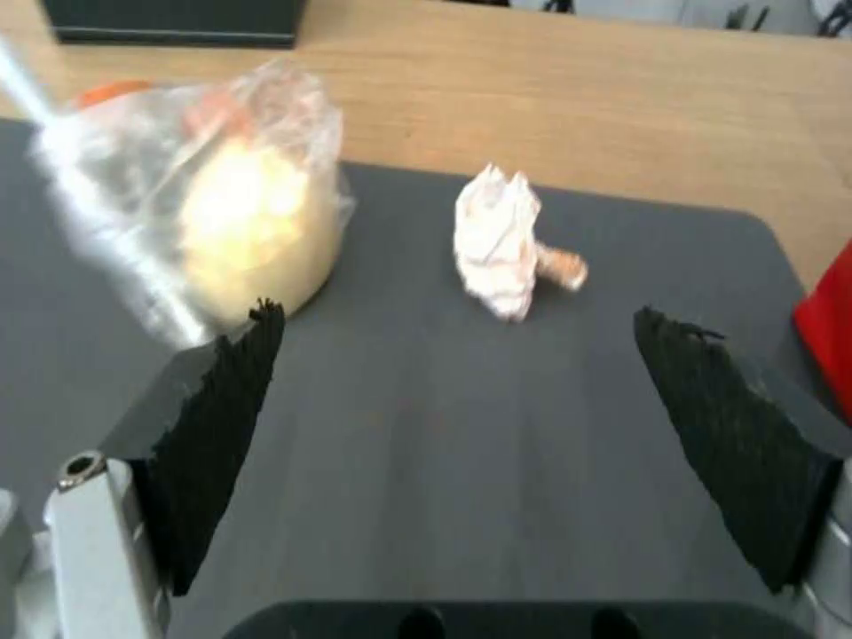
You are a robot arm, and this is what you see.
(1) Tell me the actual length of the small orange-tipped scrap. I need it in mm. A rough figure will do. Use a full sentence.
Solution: The real-world length of the small orange-tipped scrap comes to approximately 27 mm.
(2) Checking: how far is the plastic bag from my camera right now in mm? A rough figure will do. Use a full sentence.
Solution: In this image, the depth of the plastic bag is roughly 179 mm.
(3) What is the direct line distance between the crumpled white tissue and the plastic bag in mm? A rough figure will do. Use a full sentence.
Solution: From the crumpled white tissue to the plastic bag it is 122 mm.
